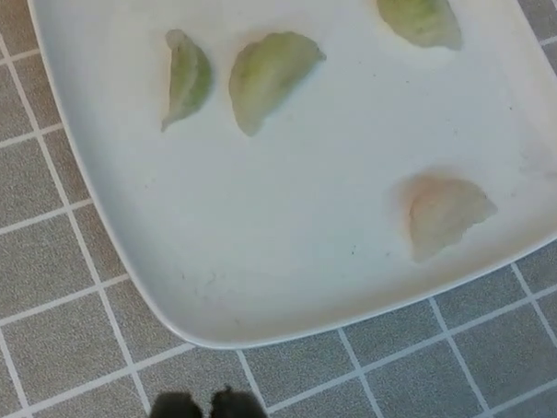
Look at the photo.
- does the plate seen at x=113, y=134 exceed 20 cm in distance from the camera
(yes/no)
= yes
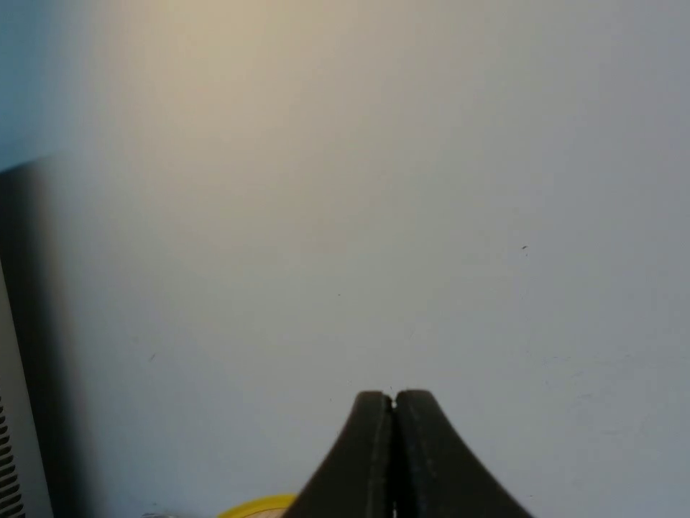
- does the wall seen at x=472, y=215 exceed 95 cm in distance from the camera
(yes/no)
= no
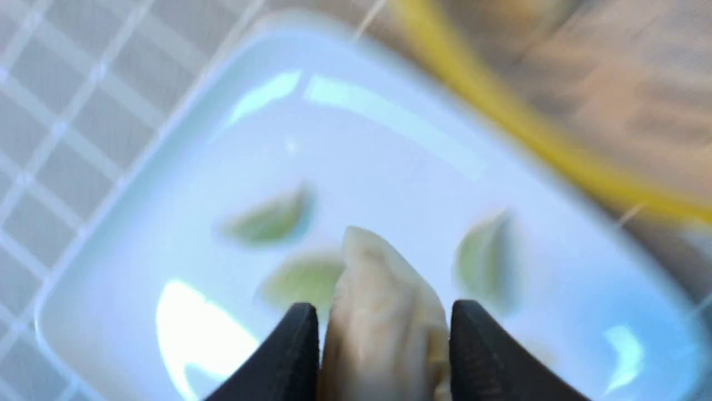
- does the surface at x=103, y=126 exceed 38 cm in distance from the camera
(yes/no)
= no
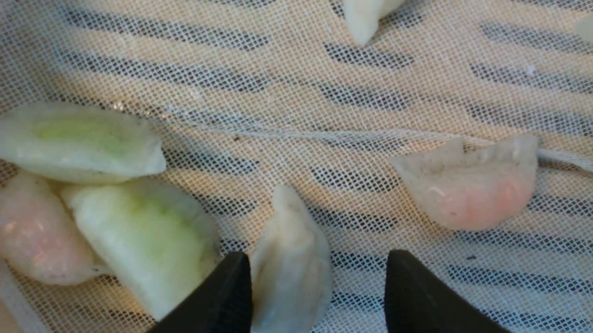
- does the cream dumpling seen at x=292, y=263 exceed 6 cm in distance from the camera
(yes/no)
= yes
